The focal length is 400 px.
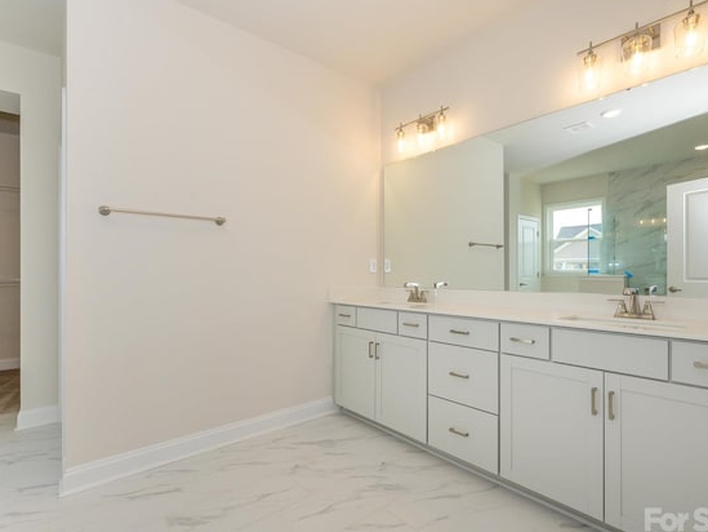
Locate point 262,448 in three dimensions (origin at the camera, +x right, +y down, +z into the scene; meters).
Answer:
(-0.54, 1.09, 2.38)

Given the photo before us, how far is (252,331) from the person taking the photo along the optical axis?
8.50ft

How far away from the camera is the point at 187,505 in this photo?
1806mm

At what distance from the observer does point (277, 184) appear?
8.93 ft

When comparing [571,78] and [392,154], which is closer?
[571,78]

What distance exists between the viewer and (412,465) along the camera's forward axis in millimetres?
2154

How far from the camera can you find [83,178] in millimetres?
2009

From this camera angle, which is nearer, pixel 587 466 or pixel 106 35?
pixel 587 466

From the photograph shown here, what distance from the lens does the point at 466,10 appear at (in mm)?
2358

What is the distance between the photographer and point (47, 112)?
9.68ft

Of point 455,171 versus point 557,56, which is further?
point 455,171

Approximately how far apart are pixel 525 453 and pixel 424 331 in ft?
2.58

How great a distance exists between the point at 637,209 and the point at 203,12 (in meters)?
2.60

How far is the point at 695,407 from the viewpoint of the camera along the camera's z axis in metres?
1.29

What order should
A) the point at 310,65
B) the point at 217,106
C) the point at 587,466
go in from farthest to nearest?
the point at 310,65, the point at 217,106, the point at 587,466

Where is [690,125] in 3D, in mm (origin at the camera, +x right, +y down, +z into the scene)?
(1495, -620, 1750)

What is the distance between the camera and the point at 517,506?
69.0 inches

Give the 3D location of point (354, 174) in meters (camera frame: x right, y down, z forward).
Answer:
(0.00, -0.71, 3.15)

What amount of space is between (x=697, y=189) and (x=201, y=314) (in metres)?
2.56

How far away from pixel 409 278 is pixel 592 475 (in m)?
1.75

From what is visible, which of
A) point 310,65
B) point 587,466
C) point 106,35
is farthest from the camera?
point 310,65

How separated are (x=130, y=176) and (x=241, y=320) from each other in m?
1.02

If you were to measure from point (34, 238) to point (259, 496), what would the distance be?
247 cm
